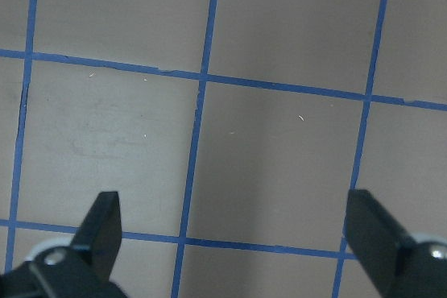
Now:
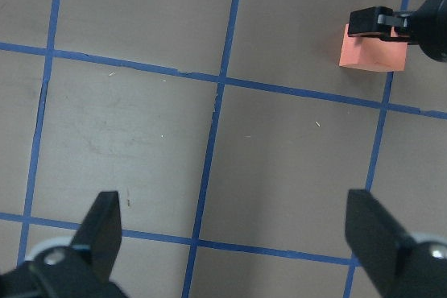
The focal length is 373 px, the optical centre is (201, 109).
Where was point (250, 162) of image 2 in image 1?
[235, 158]
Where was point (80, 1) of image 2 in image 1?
[57, 2]
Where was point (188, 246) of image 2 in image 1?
[175, 245]
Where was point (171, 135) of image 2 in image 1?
[155, 134]
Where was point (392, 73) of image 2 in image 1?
[375, 65]
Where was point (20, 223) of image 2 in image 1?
[6, 228]
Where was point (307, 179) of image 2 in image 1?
[292, 173]
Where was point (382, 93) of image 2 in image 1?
[365, 85]
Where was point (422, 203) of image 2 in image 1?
[409, 193]
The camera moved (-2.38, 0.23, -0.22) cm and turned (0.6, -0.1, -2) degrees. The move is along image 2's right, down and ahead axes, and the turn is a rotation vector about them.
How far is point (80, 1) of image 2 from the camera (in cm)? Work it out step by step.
Same point in image 1: (57, 2)
Lens distortion: small
With the camera's turn undone = (57, 2) rotated by (-0.6, 0.1, 2) degrees = (62, 1)
Disparity in x = 62 - 80 = -18 px
Pixels from centre = 62 - 201 = -139 px
Depth = (focal length * move right - pixels from centre * move ahead) / disparity = (373 * (-2.38) - (-139) * (-0.22)) / (-18) = (-887.74 - 30.58) / (-18) = -918.32 / (-18) = 51.0 cm
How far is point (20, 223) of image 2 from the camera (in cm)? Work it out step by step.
Same point in image 1: (6, 228)
Lens distortion: small
With the camera's turn undone = (6, 228) rotated by (-0.6, 0.1, 2) degrees = (2, 225)
Disparity in x = 2 - 20 = -18 px
Pixels from centre = 2 - 201 = -199 px
Depth = (focal length * move right - pixels from centre * move ahead) / disparity = (373 * (-2.38) - (-199) * (-0.22)) / (-18) = (-887.74 - 43.78) / (-18) = -931.52 / (-18) = 51.8 cm
